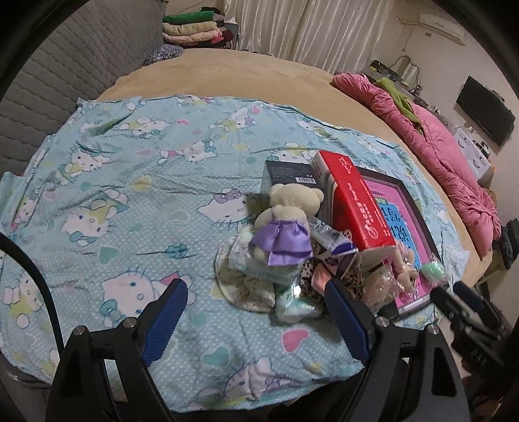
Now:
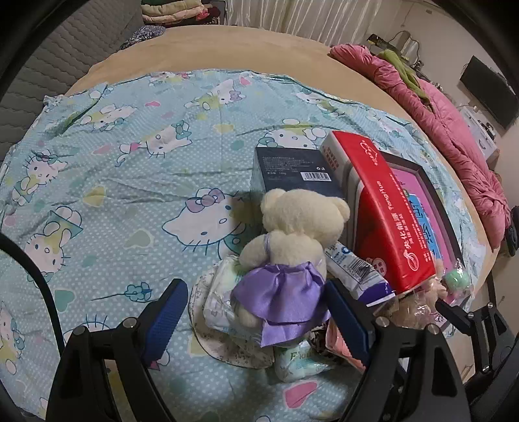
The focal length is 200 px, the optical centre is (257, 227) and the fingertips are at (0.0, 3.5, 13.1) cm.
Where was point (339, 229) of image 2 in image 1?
[316, 204]
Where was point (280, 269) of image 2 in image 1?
[280, 223]
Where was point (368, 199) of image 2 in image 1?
[340, 193]
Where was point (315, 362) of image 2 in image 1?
[305, 303]
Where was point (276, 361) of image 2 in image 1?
[277, 302]
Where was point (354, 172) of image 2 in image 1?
[331, 177]
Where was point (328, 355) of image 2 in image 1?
[314, 296]
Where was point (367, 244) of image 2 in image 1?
[339, 221]
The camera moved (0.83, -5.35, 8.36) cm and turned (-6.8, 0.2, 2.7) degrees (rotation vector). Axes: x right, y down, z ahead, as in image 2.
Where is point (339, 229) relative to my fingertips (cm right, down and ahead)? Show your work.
Match in image 1: (316, 204)
Lens distortion: small
Corrected for the turn = (316, 204) rotated by (6.8, -0.2, -2.7) degrees = (315, 177)
Shift in y = 177 - 229 = -52 px
Pixels from centre = 177 - 227 = -50 px
Depth = (focal length * move down - pixels from centre * move ahead) / shift = (200 * (-5.35) - (-50) * 8.36) / (-52) = (-1070 - (-418)) / (-52) = -652 / (-52) = 12.5 cm
Right of the camera: about 5.4 cm
Down from the camera: about 0.1 cm
Offset = (right, down, depth) - fingertips = (5.4, 0.1, 12.5) - (0.0, 3.5, 13.1) = (5.4, -3.4, -0.6) cm
Between the fingers? no
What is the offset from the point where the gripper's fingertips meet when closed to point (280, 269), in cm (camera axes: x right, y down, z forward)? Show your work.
Match in image 1: (280, 223)
Lens distortion: small
Corrected for the turn = (280, 223) rotated by (6.8, -0.2, -2.7) degrees = (279, 198)
Shift in y = 198 - 269 = -71 px
Pixels from centre = 198 - 227 = -29 px
Depth = (focal length * move down - pixels from centre * move ahead) / shift = (200 * (-5.35) - (-29) * 8.36) / (-71) = (-1070 - (-242.44)) / (-71) = -827.56 / (-71) = 11.7 cm
Right of the camera = (x - centre x) * depth / focal length = (280 - 257) * 11.7 / 200 = 1.3 cm
Down from the camera = (y - centre y) * depth / focal length = (269 - 227) * 11.7 / 200 = 2.5 cm
Offset = (right, down, depth) - fingertips = (1.3, 2.5, 11.7) - (0.0, 3.5, 13.1) = (1.3, -1.0, -1.4) cm
Between the fingers? maybe
